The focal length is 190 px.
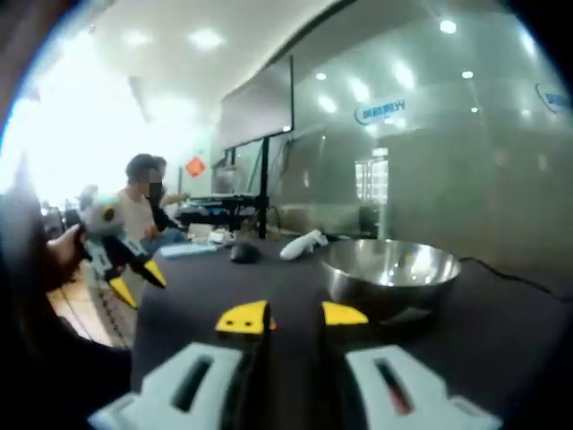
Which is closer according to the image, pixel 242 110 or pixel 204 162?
pixel 242 110

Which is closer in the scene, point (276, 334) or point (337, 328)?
point (337, 328)

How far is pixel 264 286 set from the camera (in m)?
0.329

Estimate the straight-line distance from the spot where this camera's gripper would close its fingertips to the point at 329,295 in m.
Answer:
0.197

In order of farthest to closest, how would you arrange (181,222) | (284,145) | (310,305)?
(181,222)
(284,145)
(310,305)

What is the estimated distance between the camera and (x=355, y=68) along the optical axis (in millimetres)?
663

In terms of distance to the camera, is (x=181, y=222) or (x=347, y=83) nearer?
(x=347, y=83)

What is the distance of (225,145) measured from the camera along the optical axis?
102.1 cm

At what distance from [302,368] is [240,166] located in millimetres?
1409

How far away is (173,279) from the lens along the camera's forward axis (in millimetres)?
298

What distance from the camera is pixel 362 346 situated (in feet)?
0.199

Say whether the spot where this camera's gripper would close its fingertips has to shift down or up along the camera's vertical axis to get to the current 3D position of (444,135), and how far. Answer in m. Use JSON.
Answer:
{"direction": "up", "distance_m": 0.317}

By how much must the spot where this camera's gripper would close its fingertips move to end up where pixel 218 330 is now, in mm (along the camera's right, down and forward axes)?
(-45, -4, -59)

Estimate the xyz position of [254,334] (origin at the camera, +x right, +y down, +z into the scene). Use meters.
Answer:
(-0.017, 0.051, 0.069)

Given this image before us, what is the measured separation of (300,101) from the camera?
1037 mm

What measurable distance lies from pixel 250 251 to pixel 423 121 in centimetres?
69.7

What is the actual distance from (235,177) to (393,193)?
45.13 inches

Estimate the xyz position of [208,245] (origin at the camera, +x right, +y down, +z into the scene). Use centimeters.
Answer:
(-26.4, 8.7, 53.4)

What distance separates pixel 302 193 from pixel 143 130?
3.759 meters

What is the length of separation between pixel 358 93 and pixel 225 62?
219.5 centimetres

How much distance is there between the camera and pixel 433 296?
0.131m

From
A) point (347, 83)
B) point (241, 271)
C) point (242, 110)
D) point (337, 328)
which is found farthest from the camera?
point (242, 110)

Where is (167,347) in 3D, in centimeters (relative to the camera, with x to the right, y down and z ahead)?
(-13.8, 14.3, 13.4)

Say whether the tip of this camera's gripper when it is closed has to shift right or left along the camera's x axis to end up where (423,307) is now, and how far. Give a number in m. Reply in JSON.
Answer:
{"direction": "right", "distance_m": 0.116}

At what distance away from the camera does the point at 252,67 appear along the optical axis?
1710mm

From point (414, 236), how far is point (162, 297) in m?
0.719

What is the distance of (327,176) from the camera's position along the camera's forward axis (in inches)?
35.83
